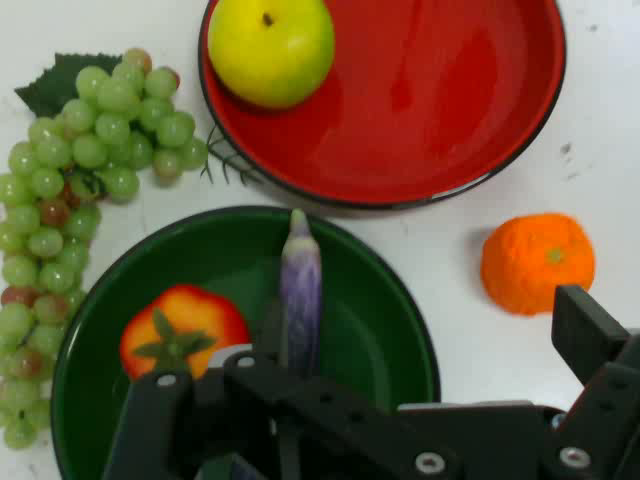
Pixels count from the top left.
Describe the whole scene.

Two round dishes sit on a pale surface, with fruit and vegetables in and around them. A bunch of grapes lies on the left and an orange fruit lies on the right. Dark gripper parts cover the bottom of the view.

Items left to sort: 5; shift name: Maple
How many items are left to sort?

There are 5 items left to sort.

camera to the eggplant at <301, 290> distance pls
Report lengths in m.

0.341 m or so.

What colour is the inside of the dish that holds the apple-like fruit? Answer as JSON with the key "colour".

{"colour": "red"}

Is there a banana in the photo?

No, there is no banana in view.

